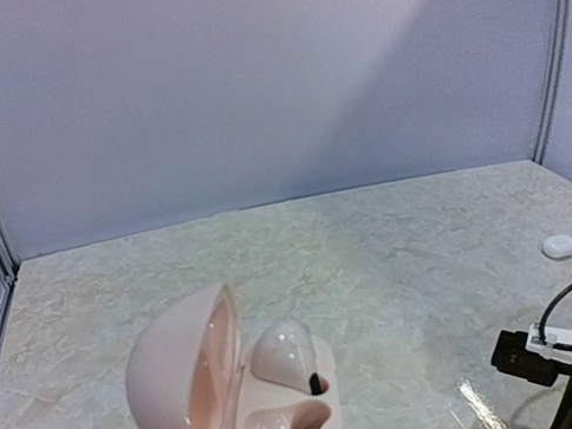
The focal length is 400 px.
The width of the seated earbud at pixel <283, 356> is 1.3 cm.
The seated earbud at pixel <283, 356> lies at roughly 8.0 cm from the camera.
